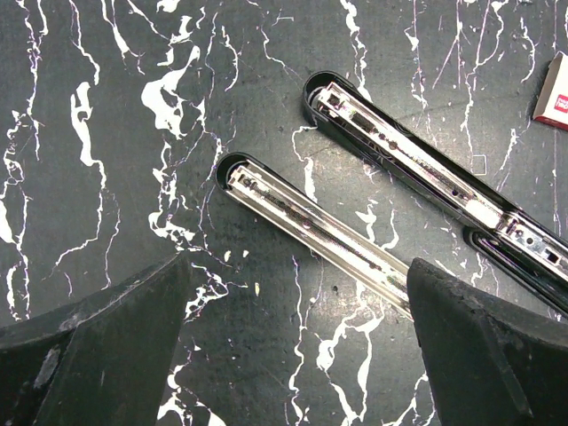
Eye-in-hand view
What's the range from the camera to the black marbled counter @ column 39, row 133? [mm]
251
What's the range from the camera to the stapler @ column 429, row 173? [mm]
220
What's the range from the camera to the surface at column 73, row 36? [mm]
247
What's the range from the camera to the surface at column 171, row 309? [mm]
130
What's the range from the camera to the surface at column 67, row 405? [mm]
75
